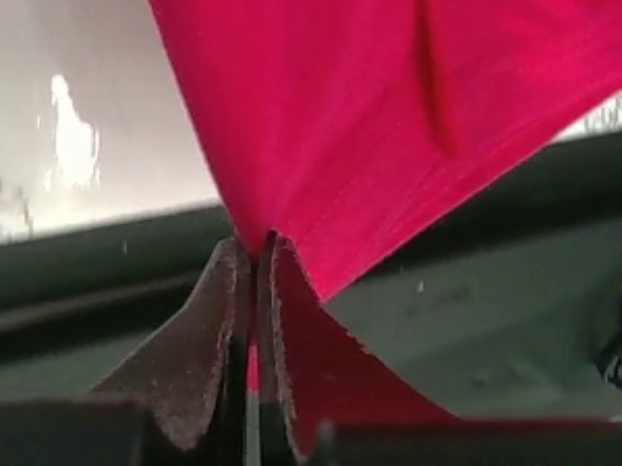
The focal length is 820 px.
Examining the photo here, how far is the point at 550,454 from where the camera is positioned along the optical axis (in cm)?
3.4

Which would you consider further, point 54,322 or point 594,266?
point 594,266

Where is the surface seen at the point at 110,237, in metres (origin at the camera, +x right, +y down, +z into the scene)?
(-0.051, 0.001, 0.206)

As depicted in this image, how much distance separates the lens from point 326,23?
177 mm

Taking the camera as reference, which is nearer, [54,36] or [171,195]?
[54,36]

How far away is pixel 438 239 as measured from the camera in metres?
0.27

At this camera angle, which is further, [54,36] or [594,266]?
[594,266]

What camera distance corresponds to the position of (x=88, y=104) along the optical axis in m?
0.18

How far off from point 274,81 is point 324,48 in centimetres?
1.6

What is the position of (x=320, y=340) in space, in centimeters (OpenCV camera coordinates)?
(0.1, 1.3, 9.8)

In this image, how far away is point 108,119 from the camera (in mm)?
187

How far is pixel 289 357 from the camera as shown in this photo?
0.302ft

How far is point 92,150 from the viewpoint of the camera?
18.9 centimetres

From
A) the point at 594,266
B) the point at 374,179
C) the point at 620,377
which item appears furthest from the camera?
the point at 620,377

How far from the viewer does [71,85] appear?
0.18m

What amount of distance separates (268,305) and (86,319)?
0.393 ft

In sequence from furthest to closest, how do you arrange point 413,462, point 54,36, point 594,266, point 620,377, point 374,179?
1. point 620,377
2. point 594,266
3. point 374,179
4. point 54,36
5. point 413,462

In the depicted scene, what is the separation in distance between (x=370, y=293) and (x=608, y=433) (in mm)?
227

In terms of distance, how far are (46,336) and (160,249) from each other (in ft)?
0.12

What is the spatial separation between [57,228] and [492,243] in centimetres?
15.0

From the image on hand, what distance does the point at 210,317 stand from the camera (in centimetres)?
10.4

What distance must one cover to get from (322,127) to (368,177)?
0.02 m

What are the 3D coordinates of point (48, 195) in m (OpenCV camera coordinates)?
(-0.063, -0.009, 0.190)
